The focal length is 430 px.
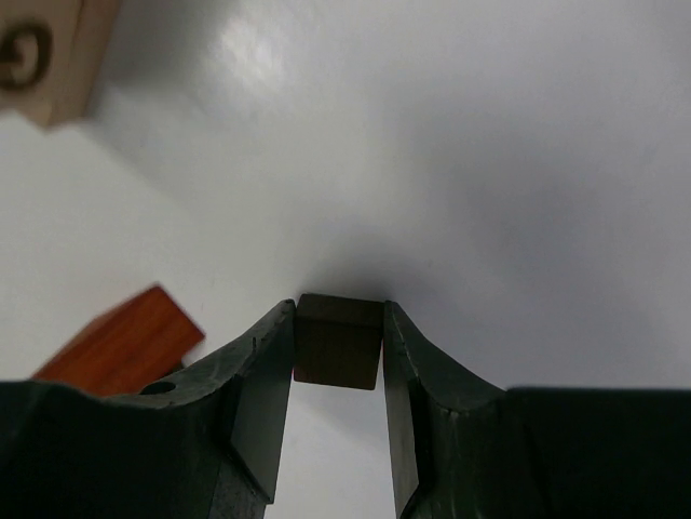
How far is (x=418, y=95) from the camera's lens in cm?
11.3

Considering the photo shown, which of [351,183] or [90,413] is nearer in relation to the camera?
[90,413]

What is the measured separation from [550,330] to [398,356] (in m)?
0.08

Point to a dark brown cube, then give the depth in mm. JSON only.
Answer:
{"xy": [337, 346], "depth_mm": 143}

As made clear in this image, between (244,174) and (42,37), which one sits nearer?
(42,37)

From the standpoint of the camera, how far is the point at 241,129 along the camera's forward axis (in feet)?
0.41

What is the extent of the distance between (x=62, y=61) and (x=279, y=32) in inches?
2.14

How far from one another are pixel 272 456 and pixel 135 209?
9.5 centimetres

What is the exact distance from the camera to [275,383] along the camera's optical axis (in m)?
0.11

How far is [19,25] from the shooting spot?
0.291ft

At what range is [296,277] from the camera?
0.492ft

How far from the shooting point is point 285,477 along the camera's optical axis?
0.706ft

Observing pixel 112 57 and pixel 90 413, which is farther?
pixel 112 57

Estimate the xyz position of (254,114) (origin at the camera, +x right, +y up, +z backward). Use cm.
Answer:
(-2.9, 4.1, -12.2)

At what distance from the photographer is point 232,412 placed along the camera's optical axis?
7.4 centimetres

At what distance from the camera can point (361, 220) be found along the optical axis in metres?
0.14

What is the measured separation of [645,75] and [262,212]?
0.11m

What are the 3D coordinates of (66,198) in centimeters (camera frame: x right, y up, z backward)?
(-10.2, 2.1, -14.8)
